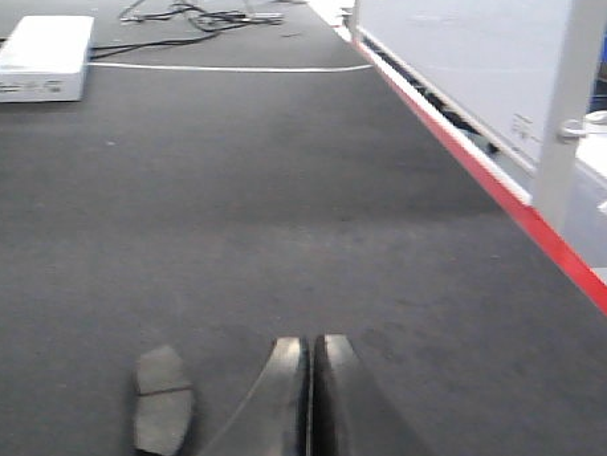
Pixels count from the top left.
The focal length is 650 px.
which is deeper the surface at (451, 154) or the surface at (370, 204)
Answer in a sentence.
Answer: Comparing the surface at (451, 154) with the surface at (370, 204), the object at greater depth is the surface at (451, 154).
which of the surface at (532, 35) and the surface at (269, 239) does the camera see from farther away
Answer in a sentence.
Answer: In this photo, of the surface at (532, 35) and the surface at (269, 239), the more distant one is the surface at (532, 35).
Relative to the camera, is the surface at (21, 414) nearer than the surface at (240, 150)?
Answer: yes
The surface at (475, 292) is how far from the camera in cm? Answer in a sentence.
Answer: From the lens, the surface at (475, 292) is about 55.6 centimetres away.
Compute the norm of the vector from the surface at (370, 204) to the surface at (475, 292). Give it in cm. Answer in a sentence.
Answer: The vector from the surface at (370, 204) to the surface at (475, 292) has a length of 19.8 centimetres.
